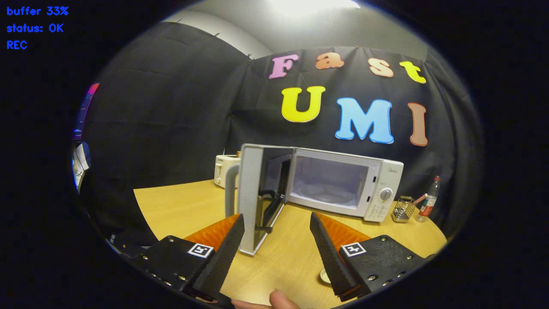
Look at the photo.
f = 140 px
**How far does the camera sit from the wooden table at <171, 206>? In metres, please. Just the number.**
0.342

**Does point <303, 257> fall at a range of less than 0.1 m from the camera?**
no

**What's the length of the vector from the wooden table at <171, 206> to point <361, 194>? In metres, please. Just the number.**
0.624

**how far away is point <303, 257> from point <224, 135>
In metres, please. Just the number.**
1.064

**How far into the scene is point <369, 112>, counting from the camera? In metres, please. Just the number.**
0.623

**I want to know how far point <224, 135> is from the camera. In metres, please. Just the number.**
1.052

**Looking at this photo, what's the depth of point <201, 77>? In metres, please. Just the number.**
0.722

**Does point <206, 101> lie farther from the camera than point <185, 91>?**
yes

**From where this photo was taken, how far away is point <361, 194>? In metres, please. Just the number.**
0.384

